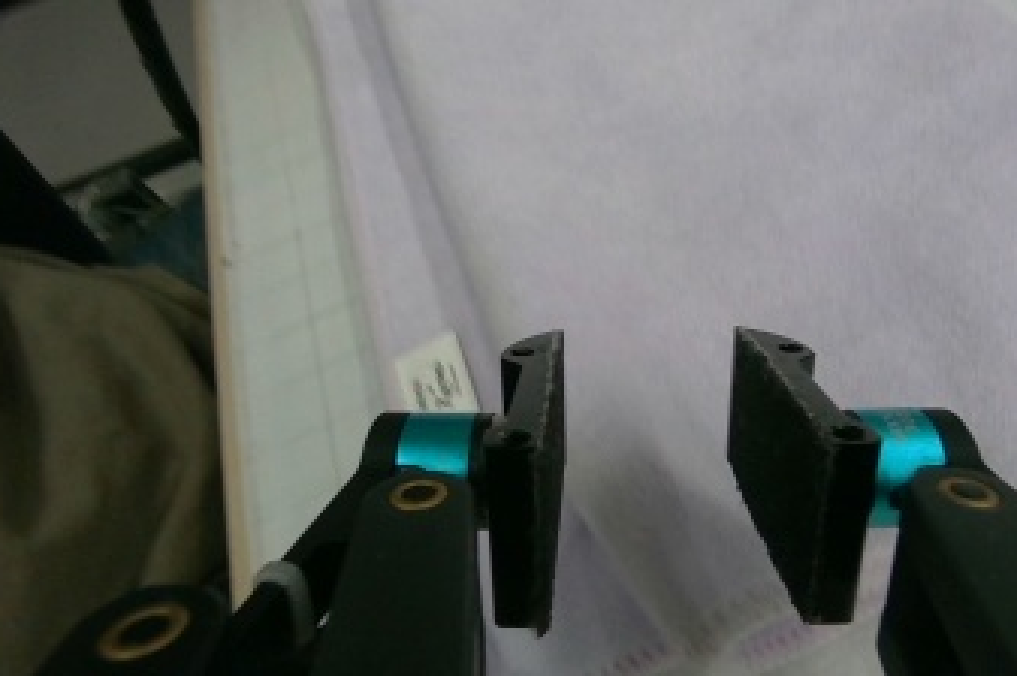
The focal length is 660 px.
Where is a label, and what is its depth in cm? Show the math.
Location: (436, 369)
Endpoints: (400, 392), (466, 370)
Span in pixels = √((466 - 400)² + (392 - 370)²) = 70 px
True span ≈ 1.9 cm
Distance = focal length × true span / span in pixels = 660 × 1.9 / 70 = 17.9 cm
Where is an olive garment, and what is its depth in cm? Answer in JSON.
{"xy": [64, 439], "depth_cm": 23.2}
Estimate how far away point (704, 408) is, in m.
0.16
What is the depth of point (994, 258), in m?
0.17
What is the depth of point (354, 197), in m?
0.22
